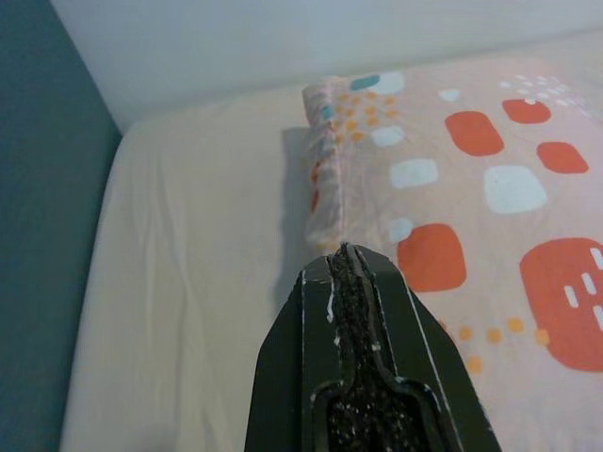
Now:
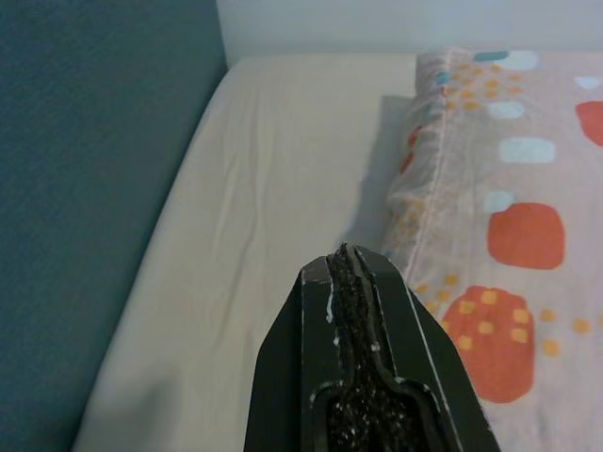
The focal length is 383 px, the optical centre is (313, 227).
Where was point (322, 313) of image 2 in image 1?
on the gripper
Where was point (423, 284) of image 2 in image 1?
hidden
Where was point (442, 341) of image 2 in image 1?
on the gripper
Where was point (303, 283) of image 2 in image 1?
on the gripper
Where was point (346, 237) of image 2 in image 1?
[278, 284]
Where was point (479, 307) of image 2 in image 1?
hidden
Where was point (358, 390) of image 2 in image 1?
on the gripper
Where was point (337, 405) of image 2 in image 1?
on the gripper
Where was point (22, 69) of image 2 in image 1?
out of view
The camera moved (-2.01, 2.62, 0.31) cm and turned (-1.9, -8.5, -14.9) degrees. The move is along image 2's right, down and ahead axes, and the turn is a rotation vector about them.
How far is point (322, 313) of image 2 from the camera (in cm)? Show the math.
Same point in image 1: it moves with the camera, so can't triangulate
Depth by eye ≈ 7.0 cm
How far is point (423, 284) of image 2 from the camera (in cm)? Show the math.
Same point in image 1: hidden, so can't triangulate
Depth by eye ≈ 19.0 cm
